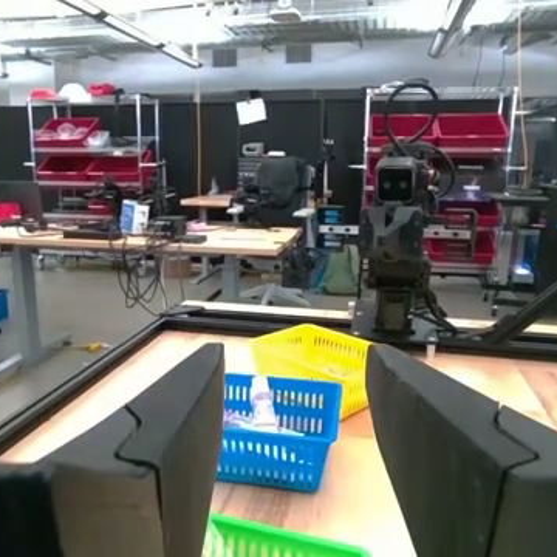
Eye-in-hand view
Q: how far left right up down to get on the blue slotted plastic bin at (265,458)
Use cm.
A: Left 0.1 centimeters / down 21.8 centimeters
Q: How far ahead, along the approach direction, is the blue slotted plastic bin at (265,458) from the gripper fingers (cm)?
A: 23.8 centimeters
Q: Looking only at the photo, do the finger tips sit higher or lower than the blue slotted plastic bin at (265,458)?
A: Higher
